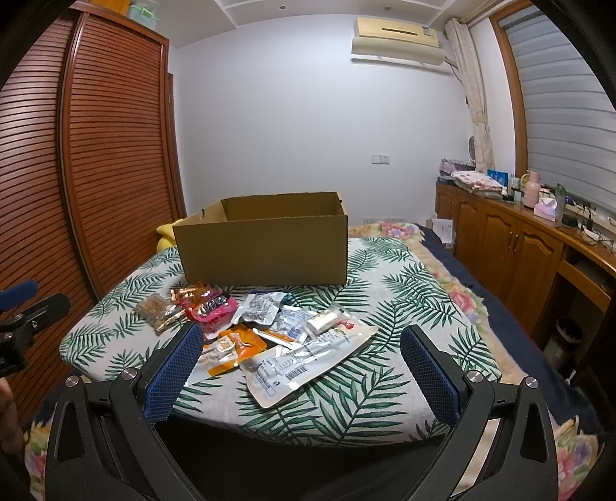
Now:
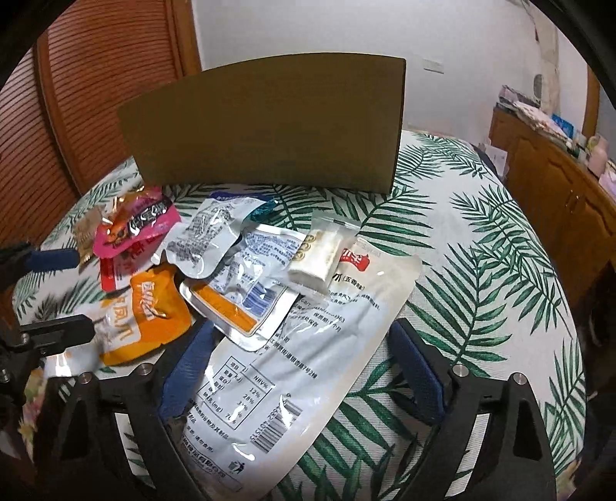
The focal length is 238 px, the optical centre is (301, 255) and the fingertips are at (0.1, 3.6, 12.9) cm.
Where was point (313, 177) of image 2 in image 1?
[304, 280]
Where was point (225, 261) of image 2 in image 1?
[275, 319]
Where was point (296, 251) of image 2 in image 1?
[310, 317]
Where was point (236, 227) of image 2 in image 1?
[277, 305]
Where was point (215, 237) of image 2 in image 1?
[269, 309]
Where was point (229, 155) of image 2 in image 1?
[256, 269]
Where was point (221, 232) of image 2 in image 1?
[271, 307]
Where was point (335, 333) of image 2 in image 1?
[328, 346]
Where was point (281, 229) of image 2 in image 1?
[296, 306]
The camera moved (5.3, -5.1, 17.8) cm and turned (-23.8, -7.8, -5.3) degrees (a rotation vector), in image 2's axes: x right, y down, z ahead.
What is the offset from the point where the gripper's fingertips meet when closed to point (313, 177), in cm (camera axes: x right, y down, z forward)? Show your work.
Match in image 1: (304, 280)
Lens distortion: small
Without the rotation = (304, 280) rotated by (23.8, 7.8, 5.3) degrees = (340, 180)
Disparity in x = 340 - 313 = 27 px
Pixels from centre = 340 - 301 = 39 px
Depth = (focal length * move right - pixels from centre * move ahead) / disparity = (238 * 5.3 - 39 * 17.8) / 27 = (1261.4 - 694.2) / 27 = 567.2 / 27 = 21.0 cm
Right of the camera ~ 1.1 cm
Down from the camera ~ -7.2 cm
From the fingertips = (right, down, depth) - fingertips = (1.1, -7.2, 21.0) - (0.1, 3.6, 12.9) = (1.0, -10.8, 8.1) cm
Would closing now pinch that exact spot? no
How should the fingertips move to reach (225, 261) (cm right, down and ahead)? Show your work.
Match in image 1: (275, 319)
Lens distortion: small
Without the rotation = (275, 319) rotated by (23.8, 7.8, 5.3) degrees = (307, 217)
Disparity in x = 307 - 225 = 82 px
Pixels from centre = 307 - 301 = 6 px
Depth = (focal length * move right - pixels from centre * move ahead) / disparity = (238 * 5.3 - 6 * 17.8) / 82 = (1261.4 - 106.8) / 82 = 1154.6 / 82 = 14.1 cm
Right of the camera ~ -4.7 cm
Down from the camera ~ 0.4 cm
From the fingertips = (right, down, depth) - fingertips = (-4.7, 0.4, 14.1) - (0.1, 3.6, 12.9) = (-4.8, -3.2, 1.2) cm
Would closing now pinch that exact spot? no
